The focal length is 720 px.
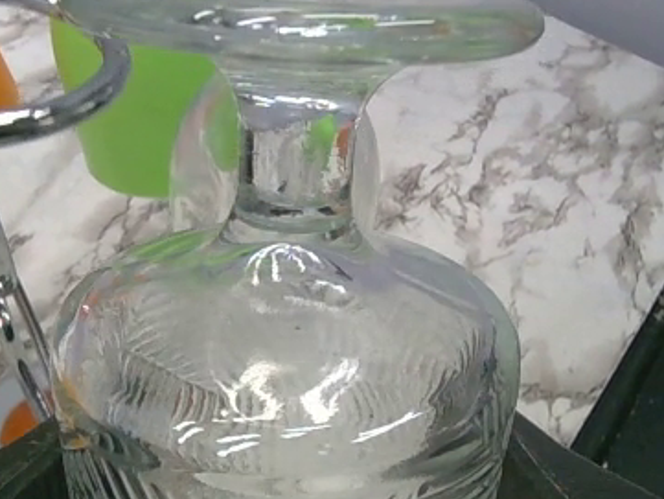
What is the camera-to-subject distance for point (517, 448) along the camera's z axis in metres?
0.107

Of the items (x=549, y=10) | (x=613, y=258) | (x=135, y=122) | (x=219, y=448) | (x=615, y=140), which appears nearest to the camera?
(x=219, y=448)

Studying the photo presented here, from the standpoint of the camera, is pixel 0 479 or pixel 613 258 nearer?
pixel 0 479

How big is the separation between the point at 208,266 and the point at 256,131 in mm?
20

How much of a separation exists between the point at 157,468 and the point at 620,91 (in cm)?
70.8

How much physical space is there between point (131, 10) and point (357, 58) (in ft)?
0.086

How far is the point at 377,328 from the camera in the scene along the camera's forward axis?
9.5 centimetres

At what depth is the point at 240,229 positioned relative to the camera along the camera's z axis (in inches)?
4.00

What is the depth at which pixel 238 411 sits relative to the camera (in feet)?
0.286

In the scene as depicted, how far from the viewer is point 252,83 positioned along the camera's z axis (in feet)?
0.291

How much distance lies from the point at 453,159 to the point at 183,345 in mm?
539

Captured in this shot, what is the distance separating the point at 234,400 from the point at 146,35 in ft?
0.145

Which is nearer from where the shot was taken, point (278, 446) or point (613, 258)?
point (278, 446)

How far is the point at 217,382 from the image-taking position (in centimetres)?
8.9

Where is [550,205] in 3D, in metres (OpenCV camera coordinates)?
(0.176, -0.035, 0.587)

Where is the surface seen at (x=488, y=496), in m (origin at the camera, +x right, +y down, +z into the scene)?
(0.024, 0.038, 0.108)

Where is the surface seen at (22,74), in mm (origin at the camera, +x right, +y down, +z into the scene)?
(-264, -149, 625)

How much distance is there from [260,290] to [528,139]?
58.3 cm

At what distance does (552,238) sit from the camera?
56.1cm

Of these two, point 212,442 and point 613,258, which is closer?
point 212,442

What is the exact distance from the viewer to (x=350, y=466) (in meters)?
0.088

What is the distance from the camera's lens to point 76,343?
99 millimetres

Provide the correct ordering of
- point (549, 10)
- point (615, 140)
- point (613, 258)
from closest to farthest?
point (613, 258) → point (615, 140) → point (549, 10)
